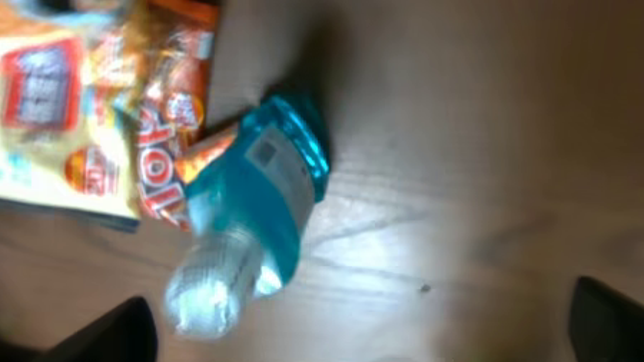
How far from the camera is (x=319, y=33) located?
30.1 cm

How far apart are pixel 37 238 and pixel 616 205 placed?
469mm

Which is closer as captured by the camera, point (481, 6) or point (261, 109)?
point (481, 6)

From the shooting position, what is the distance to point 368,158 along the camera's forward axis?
335 mm

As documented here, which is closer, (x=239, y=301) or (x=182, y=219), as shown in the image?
(x=239, y=301)

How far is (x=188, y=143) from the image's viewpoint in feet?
1.12

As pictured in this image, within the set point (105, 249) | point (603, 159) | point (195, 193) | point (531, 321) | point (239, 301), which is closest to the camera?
point (239, 301)

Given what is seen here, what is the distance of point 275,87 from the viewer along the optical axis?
32.3cm

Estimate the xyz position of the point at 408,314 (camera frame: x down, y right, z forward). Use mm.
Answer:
(111, 73, 390)

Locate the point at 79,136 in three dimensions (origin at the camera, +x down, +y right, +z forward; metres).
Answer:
(-0.031, -0.166, 0.325)

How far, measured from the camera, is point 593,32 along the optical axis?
0.893 feet

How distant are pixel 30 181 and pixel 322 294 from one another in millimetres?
229

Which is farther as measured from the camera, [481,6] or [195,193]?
[481,6]

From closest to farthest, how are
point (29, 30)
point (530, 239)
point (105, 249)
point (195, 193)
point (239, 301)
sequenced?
point (239, 301)
point (195, 193)
point (29, 30)
point (530, 239)
point (105, 249)

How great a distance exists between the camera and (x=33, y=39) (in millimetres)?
267

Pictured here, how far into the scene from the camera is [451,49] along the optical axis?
11.48 inches

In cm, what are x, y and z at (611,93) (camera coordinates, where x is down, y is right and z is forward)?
(-5.6, 18.8, 28.6)

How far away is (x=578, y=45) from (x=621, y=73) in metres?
0.03

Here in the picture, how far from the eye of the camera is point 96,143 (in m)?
0.33

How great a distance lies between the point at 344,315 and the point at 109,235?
21.1 cm

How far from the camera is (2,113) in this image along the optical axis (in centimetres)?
29.1

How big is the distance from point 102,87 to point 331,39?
6.26 inches

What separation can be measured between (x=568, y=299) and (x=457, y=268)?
9.1 cm
